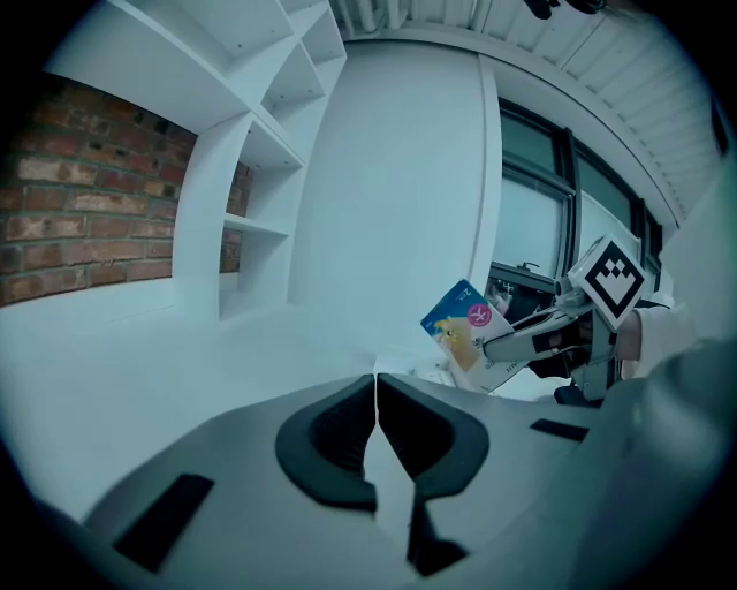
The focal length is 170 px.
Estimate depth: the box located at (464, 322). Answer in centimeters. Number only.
20.8
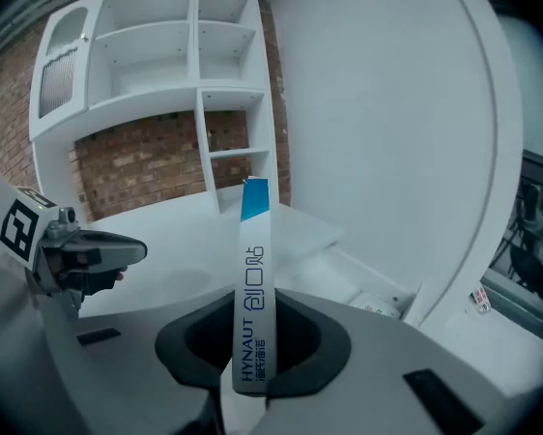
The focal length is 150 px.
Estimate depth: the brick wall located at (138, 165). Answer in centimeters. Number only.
55.2
